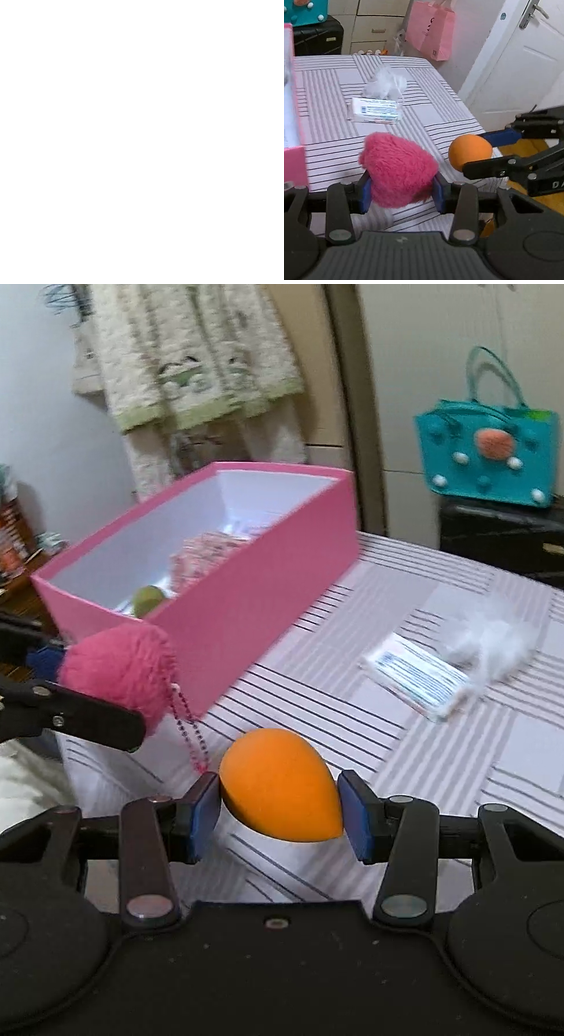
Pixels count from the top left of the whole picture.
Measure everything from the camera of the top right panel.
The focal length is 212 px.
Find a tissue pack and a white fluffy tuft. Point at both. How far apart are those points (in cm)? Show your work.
Tissue pack: at (374, 113), depth ≈ 34.9 cm
White fluffy tuft: at (385, 85), depth ≈ 37.9 cm
Difference across the image ≈ 5.5 cm
Depth difference = 37.9 − 34.9 = 3.0 cm
Straight-line distance = √(difference across the image² + depth difference²) = √(5.5² + 3.0²) = 6.3 cm
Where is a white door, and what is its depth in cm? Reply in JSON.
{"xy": [537, 43], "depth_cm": 92.5}
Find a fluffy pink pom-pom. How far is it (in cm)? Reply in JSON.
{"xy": [398, 171], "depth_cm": 13.0}
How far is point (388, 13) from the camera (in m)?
1.20
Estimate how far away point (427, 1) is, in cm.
102.0
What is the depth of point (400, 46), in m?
1.30
